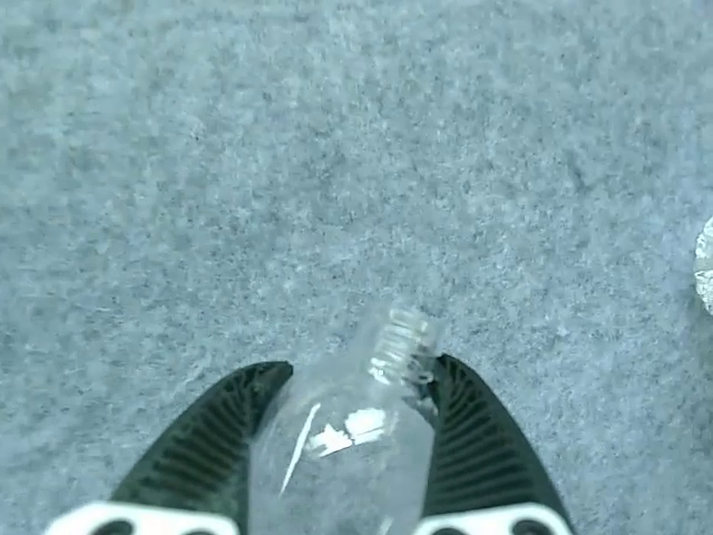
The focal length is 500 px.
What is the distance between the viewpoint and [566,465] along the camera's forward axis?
19.9 centimetres

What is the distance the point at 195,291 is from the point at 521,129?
0.132m

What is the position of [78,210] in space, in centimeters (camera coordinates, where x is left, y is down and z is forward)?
(8.6, -1.7, 15.0)

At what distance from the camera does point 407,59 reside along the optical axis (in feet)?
0.586

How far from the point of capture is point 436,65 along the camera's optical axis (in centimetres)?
18.2

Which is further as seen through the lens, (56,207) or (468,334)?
(468,334)

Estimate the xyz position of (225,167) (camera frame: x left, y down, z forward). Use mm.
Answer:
(46, -32, 162)

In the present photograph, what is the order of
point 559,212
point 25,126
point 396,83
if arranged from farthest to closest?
1. point 559,212
2. point 396,83
3. point 25,126

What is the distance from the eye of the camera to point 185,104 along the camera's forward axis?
15.8 cm

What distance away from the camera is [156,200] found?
0.156 meters

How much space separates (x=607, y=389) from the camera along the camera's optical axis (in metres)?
0.204

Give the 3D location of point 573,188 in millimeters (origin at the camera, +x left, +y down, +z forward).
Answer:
(-81, -31, 199)

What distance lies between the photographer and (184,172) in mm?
158

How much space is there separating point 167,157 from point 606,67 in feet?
0.561

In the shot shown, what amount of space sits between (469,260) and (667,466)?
0.127 metres

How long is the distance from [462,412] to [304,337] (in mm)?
81

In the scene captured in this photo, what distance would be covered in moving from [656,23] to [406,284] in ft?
0.509

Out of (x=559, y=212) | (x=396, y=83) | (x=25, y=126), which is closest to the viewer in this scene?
(x=25, y=126)

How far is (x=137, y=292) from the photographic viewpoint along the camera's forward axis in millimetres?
155

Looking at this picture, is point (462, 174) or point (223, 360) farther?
point (462, 174)

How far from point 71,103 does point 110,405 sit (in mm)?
91

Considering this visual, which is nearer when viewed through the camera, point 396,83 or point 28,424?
point 28,424

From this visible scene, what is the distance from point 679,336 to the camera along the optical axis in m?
0.214
